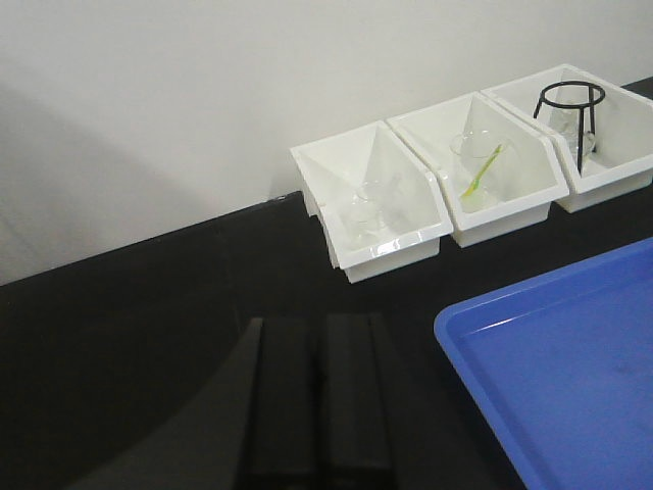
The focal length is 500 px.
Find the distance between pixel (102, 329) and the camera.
707 millimeters
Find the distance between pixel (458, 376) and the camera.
534 millimeters
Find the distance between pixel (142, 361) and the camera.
647 millimeters
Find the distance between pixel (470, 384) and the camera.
489 millimeters
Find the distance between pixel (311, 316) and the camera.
643 millimeters
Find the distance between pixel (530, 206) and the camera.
634 millimeters
